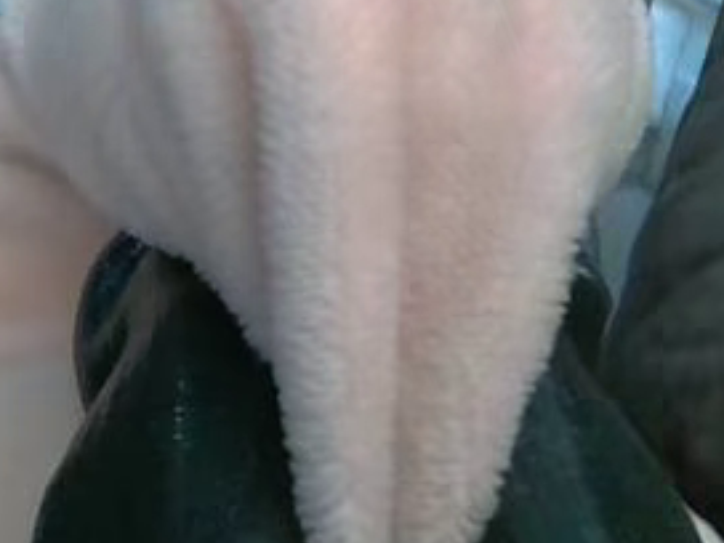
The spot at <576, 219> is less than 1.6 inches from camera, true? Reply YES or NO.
NO
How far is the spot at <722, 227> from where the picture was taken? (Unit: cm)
29.0 centimetres
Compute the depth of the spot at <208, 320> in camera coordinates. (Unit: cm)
6.6 centimetres
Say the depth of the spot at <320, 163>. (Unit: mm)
59 millimetres
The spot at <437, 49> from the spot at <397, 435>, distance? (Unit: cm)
2.2 centimetres
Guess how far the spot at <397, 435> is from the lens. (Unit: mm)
60 millimetres
